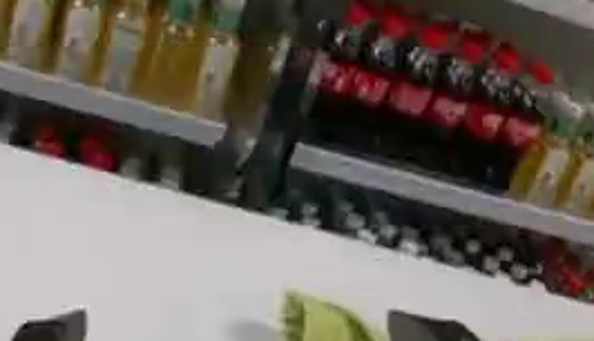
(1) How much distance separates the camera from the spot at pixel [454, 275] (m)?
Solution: Its depth is about 0.722 meters.
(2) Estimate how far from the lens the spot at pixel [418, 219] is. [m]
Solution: Roughly 1.529 meters.
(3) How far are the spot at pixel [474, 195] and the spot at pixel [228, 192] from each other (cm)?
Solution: approx 44.2 centimeters
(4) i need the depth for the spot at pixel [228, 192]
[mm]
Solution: I'd estimate 1109 millimeters.
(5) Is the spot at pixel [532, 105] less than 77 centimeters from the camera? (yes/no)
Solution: No.
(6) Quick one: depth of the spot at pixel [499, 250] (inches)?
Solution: Depth: 59.7 inches.
